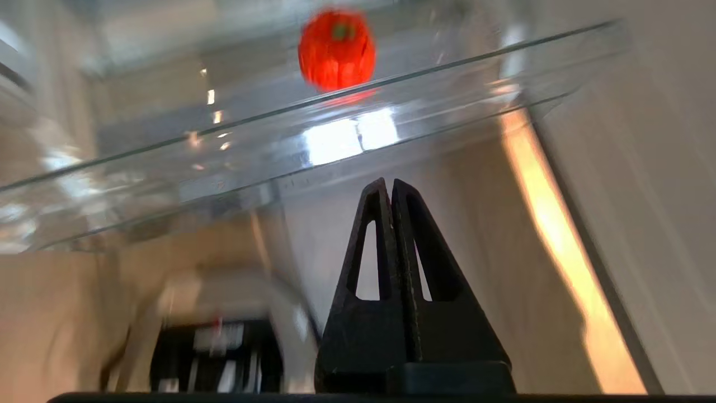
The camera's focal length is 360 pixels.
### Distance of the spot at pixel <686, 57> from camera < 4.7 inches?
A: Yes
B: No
B

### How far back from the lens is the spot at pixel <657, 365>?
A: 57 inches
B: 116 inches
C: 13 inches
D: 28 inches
C

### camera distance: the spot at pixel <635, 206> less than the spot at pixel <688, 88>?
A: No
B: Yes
A

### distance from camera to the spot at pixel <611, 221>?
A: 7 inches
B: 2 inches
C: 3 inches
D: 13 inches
D

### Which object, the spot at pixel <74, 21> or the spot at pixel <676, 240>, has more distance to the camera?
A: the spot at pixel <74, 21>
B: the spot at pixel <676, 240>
A

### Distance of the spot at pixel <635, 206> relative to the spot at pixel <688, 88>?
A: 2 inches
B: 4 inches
B

